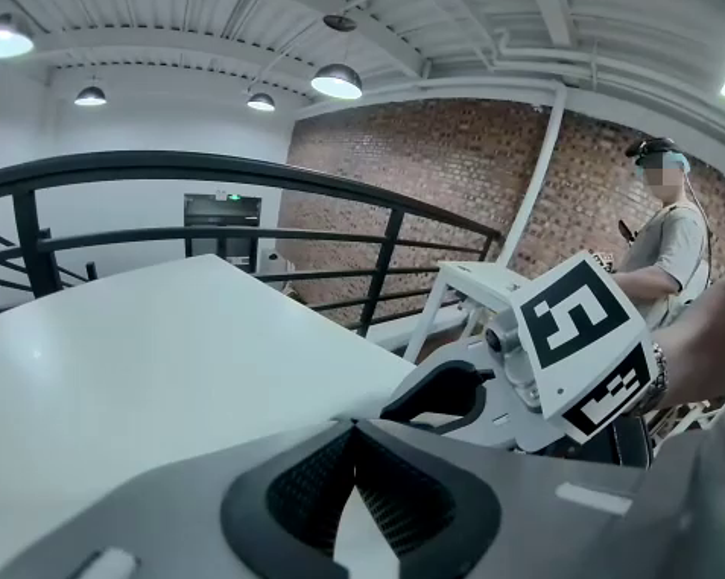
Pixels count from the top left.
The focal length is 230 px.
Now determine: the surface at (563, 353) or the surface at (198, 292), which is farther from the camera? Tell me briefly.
the surface at (198, 292)
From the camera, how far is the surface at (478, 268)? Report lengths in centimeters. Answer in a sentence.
I'd estimate 119.0 cm.
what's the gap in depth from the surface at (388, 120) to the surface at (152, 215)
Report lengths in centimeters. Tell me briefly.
By about 77.5 cm.
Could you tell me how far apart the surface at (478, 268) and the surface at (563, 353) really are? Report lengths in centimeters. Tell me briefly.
122.3 cm
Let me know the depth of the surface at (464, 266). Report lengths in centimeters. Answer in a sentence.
I'd estimate 112.5 cm.
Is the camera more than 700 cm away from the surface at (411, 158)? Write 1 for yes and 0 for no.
0
